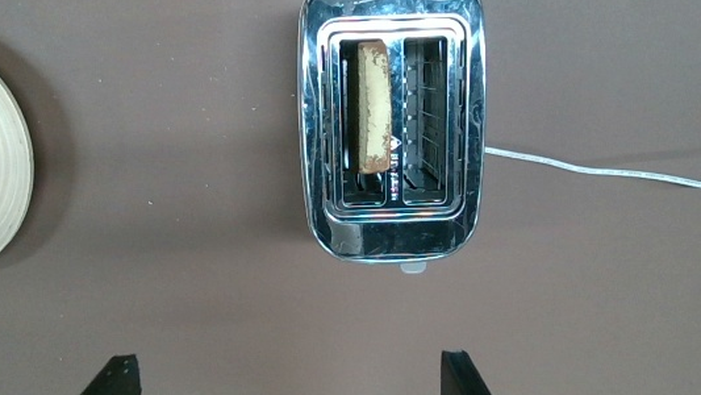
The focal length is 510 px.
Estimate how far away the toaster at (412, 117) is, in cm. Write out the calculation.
Actual span ≈ 15.4 cm
Endpoints: (300, 117), (484, 117)
Apparent span = 484 − 300 = 184 px
Depth = focal length × actual span ÷ apparent span = 510 × 15.4 ÷ 184 = 42.7 cm
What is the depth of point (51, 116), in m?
0.605
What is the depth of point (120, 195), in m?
0.622
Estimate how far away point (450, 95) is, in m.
0.424
